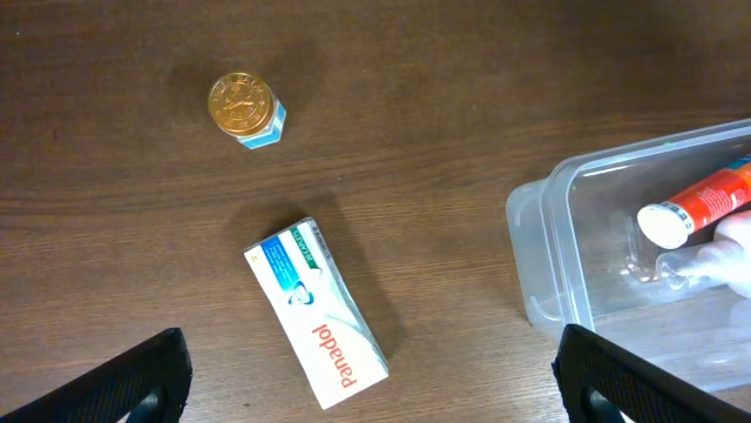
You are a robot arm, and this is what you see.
**How wide should I open the fingers to get around the gold lid? Roughly is fine.**
Roughly 4 cm

**Between the gold lid and the container seen at (x=608, y=281), which is at greater depth?**
The container

